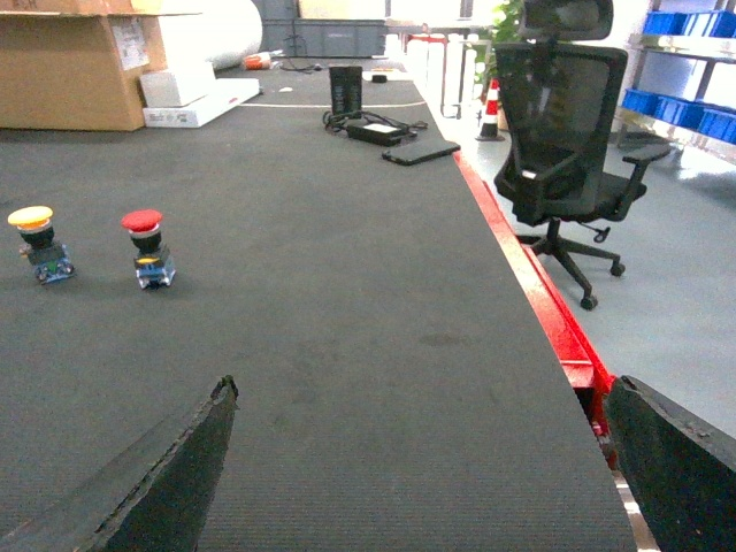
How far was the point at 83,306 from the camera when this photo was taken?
47.7 cm

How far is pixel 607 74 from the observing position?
4.741 ft

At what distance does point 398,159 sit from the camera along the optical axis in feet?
3.01

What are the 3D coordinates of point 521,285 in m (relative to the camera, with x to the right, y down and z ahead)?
(0.166, 0.000, 0.529)

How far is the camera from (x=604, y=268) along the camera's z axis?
7.126 feet

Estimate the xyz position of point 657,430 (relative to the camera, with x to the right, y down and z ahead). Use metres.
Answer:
(0.051, 0.026, 0.084)

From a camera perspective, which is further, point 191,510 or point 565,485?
point 565,485

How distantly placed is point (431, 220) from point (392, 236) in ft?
0.28

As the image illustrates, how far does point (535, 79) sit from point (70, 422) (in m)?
1.71

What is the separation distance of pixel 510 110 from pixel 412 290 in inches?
58.87

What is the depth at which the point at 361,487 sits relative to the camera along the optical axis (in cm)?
30.5

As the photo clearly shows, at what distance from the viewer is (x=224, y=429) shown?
0.09 meters

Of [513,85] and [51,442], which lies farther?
[513,85]

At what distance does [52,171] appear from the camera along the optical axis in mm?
864

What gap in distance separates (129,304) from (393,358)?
0.939ft

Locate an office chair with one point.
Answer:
[568,139]

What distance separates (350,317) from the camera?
46.6cm

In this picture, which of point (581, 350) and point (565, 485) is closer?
point (565, 485)
